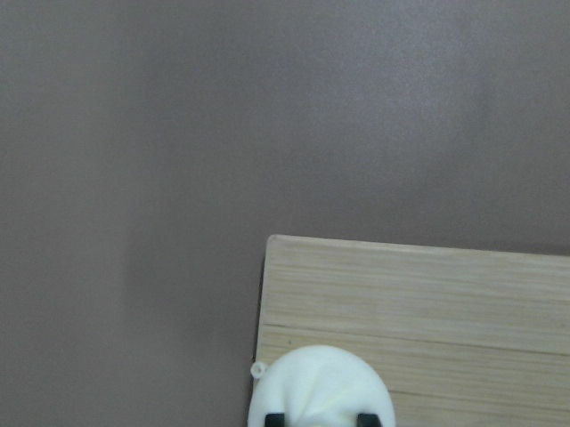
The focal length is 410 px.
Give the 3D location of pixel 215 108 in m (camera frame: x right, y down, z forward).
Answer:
(-0.039, -0.056, 0.224)

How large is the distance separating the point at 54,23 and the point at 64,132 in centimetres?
6.8

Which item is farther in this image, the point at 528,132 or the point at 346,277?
the point at 528,132

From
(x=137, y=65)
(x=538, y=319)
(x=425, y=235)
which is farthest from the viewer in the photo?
(x=137, y=65)

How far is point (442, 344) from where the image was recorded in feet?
0.592

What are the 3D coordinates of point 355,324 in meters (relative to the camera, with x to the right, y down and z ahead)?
(0.031, 0.050, 0.185)

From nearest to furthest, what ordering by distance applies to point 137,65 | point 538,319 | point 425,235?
point 538,319 → point 425,235 → point 137,65

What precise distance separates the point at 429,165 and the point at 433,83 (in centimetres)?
4.5

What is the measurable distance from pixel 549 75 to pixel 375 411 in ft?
0.614

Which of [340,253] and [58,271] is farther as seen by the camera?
[58,271]

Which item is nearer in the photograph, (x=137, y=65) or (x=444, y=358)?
(x=444, y=358)

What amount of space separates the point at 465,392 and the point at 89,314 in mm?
184

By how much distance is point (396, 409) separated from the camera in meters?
0.178

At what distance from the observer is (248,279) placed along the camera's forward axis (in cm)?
20.9

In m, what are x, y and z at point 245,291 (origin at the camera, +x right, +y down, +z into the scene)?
(-0.021, 0.040, 0.208)

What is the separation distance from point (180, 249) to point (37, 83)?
0.423ft

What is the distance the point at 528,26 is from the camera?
21.7 cm

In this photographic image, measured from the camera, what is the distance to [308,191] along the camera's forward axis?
21.3cm

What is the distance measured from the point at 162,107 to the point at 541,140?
7.84 inches

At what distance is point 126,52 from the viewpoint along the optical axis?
233 millimetres

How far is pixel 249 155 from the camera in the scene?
0.219 meters

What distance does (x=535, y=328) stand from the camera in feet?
0.585

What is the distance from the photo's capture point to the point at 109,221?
0.219 metres
